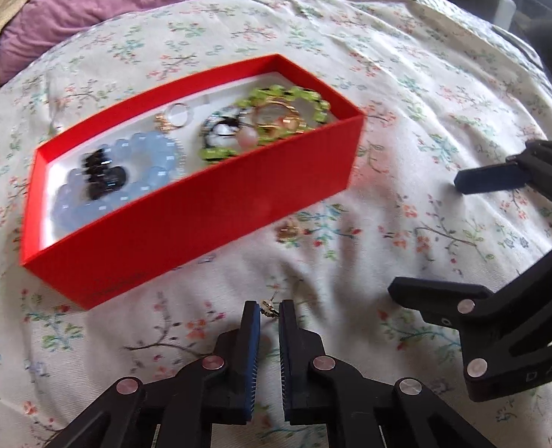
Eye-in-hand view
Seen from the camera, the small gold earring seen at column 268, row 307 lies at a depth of 0.128 m.
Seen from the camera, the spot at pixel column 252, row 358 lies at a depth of 0.081 m.
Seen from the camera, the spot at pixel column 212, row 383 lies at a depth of 0.068 m.
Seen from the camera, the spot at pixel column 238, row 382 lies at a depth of 0.070 m.
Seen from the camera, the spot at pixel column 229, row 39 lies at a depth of 0.278 m.
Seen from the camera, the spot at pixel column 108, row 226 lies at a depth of 0.095 m.
